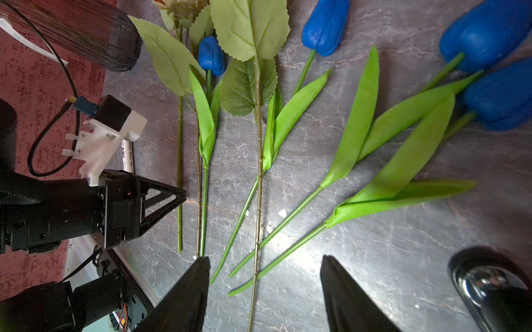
Is the blue tulip @ (211, 57) less than 110 mm from the gripper's fingertips?
=> no
Camera-to-stem @ (313, 195) range, in millimeters? Roughly is fine. Leave out the unit.
=> 178
How far must the arm move sideways so the gripper is aligned with the stem @ (313, 195), in millimeters? Roughly is fine.
=> right by 47
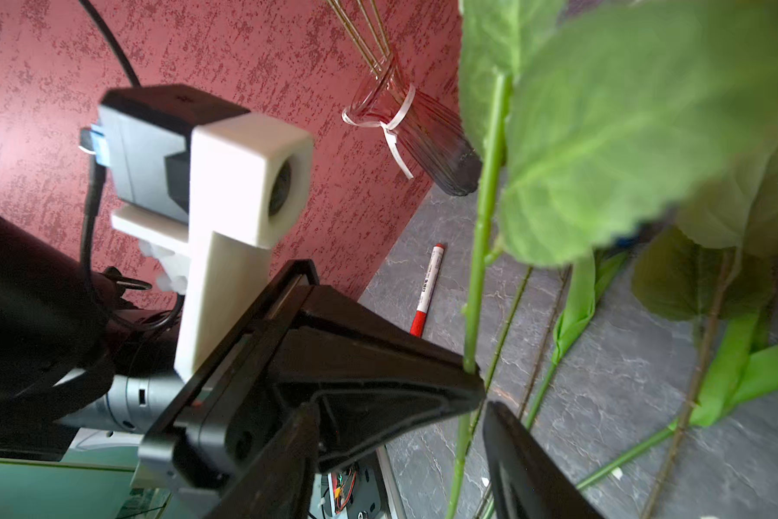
Is the stem @ (727, 263) less than 120 mm from the gripper's fingertips?
=> no
Camera-to-red-capped marker range, in millimeters? Roughly is fine. Leave out the unit.
=> 463
How far must the arm move sideways so the gripper is aligned with the red-capped marker, in millimeters? Roughly is fine.
=> right by 63
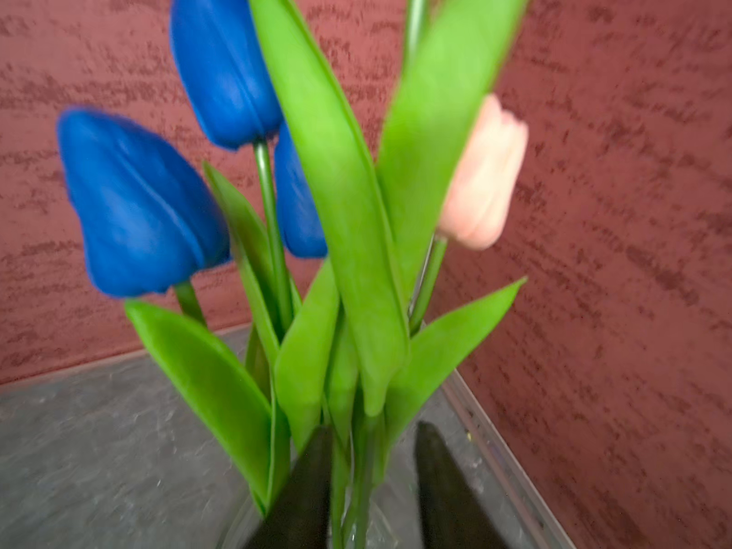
Is the blue tulip @ (124, 208) less than 200 mm from the gripper's fingertips?
=> yes
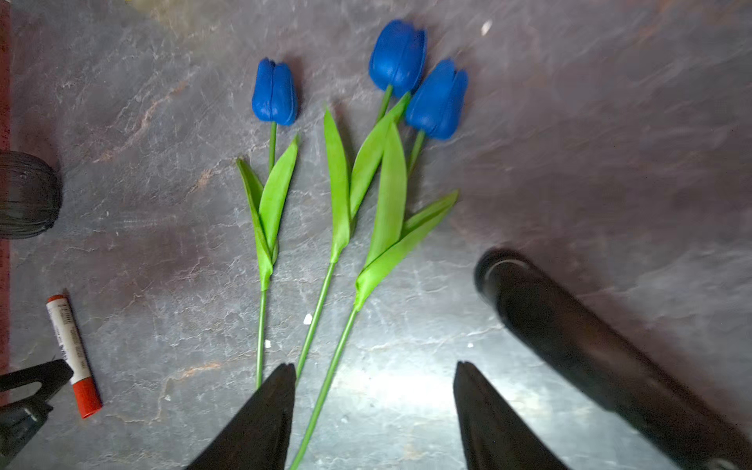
Is the red-capped marker less than 300 mm from the gripper's fingertips?
=> no
